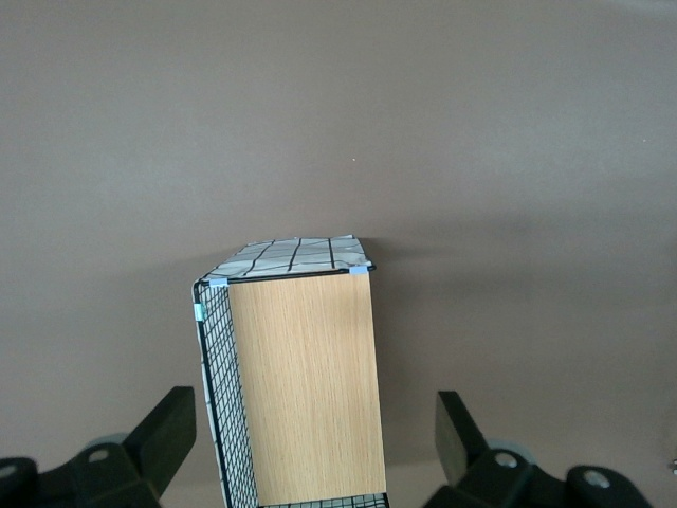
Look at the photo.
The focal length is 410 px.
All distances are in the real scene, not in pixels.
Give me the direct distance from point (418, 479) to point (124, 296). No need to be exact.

50 cm

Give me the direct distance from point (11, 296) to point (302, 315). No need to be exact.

45 cm

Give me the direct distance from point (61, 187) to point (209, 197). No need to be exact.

19 cm

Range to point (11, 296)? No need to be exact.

56 cm

